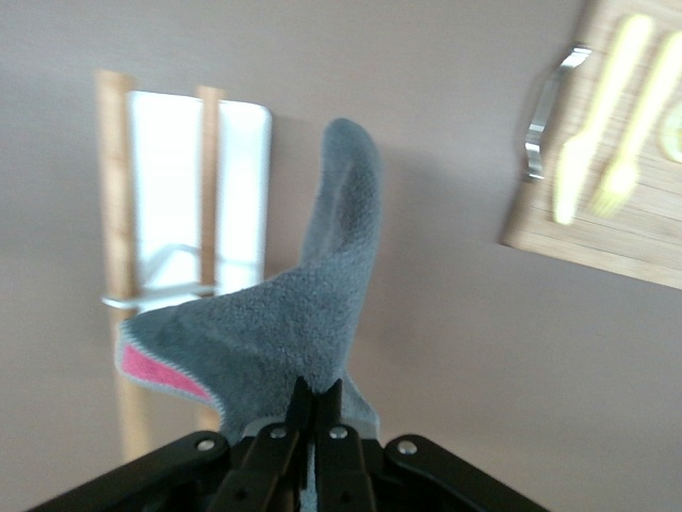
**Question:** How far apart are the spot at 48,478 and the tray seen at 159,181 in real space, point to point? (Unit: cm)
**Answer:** 32 centimeters

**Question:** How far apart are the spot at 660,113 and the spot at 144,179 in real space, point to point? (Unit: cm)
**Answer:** 45 centimeters

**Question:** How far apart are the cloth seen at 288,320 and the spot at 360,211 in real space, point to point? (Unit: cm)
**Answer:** 5 centimeters

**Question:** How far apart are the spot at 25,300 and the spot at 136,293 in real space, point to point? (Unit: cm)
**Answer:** 20 centimeters

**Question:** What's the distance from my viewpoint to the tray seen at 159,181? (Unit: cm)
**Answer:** 34 centimeters

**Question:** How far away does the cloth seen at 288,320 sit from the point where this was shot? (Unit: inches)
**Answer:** 6 inches

